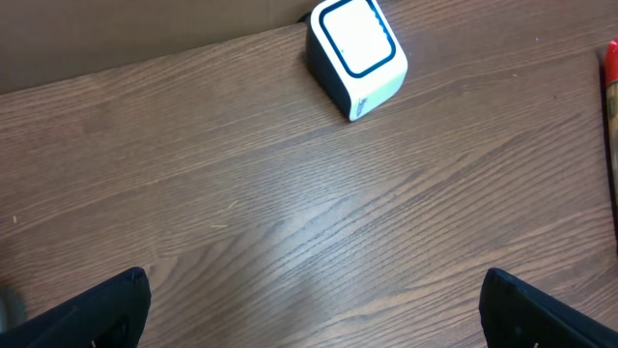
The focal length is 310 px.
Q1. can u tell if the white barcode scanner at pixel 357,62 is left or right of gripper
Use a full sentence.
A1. The side of the gripper that the white barcode scanner at pixel 357,62 is on is the right.

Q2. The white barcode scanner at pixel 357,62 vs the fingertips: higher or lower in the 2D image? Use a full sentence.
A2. In the 2D image, the white barcode scanner at pixel 357,62 appears higher than the fingertips.

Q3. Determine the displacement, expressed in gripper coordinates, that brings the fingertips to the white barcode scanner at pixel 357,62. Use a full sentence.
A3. In the gripper's own frame, the offset from the fingertips to the white barcode scanner at pixel 357,62 is 5.3cm right, 3.1cm up and 30.1cm forward.

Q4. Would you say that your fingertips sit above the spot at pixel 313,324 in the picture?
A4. Yes.

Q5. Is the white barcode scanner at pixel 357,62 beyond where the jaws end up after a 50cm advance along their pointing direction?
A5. no

